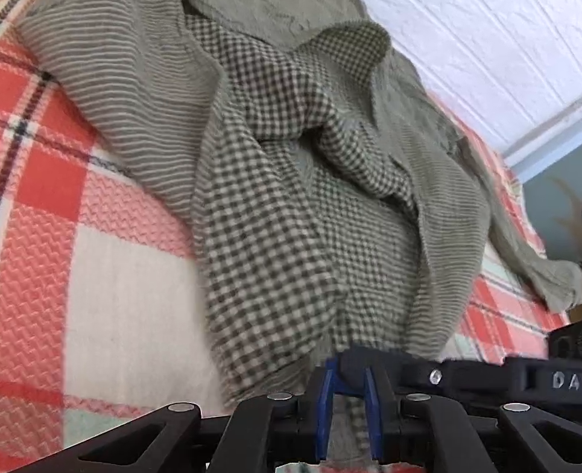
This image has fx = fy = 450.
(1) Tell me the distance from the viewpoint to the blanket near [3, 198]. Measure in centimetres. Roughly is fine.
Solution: ~17 centimetres
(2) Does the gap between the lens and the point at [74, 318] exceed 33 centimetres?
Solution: no
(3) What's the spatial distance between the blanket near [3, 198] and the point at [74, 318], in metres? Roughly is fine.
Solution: ~0.06 metres
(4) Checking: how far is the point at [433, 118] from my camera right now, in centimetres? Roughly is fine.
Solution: ~53 centimetres
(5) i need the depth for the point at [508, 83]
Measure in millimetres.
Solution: ~714 millimetres
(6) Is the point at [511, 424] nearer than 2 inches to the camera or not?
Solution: no
